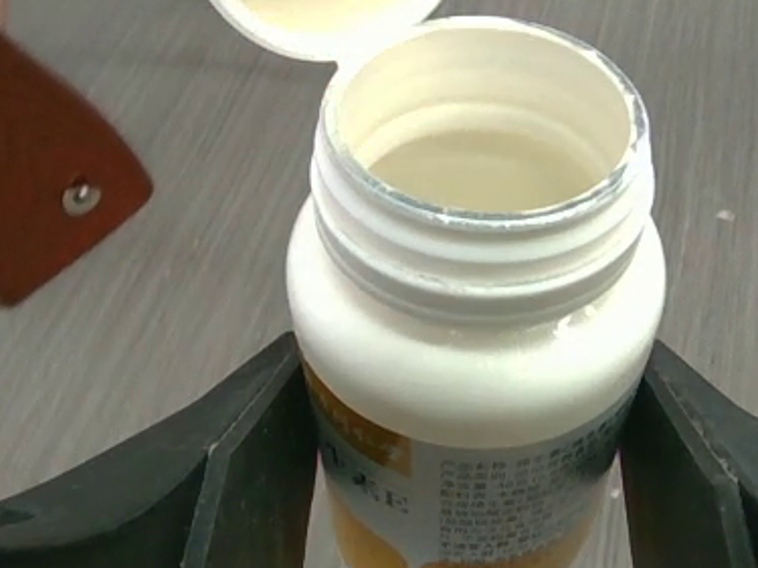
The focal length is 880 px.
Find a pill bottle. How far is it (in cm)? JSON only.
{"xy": [478, 261], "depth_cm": 9.0}
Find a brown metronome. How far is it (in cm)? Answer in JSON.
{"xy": [19, 170], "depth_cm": 43.5}
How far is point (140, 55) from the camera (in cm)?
58.6
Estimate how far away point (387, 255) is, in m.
0.092
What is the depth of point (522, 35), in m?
0.108
